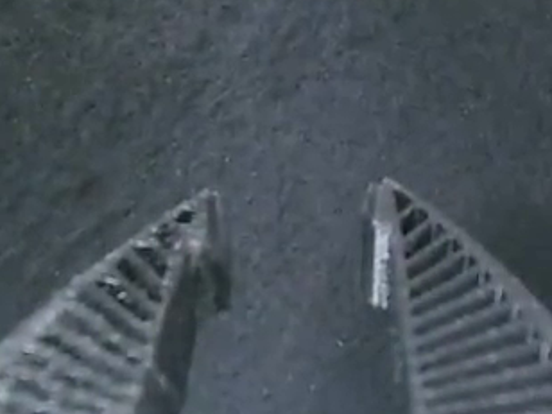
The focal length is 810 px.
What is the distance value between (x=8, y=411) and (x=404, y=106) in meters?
0.109

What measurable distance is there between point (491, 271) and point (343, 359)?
0.058 meters

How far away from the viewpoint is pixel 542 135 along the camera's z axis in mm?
176

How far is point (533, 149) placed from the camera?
17.5 cm

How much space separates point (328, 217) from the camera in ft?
0.561

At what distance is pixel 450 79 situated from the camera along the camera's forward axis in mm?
176

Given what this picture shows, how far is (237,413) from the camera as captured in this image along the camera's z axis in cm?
16.5

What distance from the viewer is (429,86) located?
0.176 m

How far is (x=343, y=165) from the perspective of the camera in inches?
6.79

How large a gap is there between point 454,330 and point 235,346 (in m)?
0.069

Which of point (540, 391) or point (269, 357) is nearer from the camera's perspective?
point (540, 391)

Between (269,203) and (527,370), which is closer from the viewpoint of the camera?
(527,370)

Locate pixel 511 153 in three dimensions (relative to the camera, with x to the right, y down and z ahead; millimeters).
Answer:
(51, -12, 175)

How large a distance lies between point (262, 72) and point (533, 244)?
0.223ft

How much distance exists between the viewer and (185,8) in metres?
0.176

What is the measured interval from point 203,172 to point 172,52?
0.027 m

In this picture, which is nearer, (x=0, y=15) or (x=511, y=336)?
(x=511, y=336)

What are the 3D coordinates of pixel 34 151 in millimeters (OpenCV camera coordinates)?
(-50, -12, 170)

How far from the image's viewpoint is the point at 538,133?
17.6 cm

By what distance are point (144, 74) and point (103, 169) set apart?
22 mm

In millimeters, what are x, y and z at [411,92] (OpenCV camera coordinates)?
(30, -25, 176)
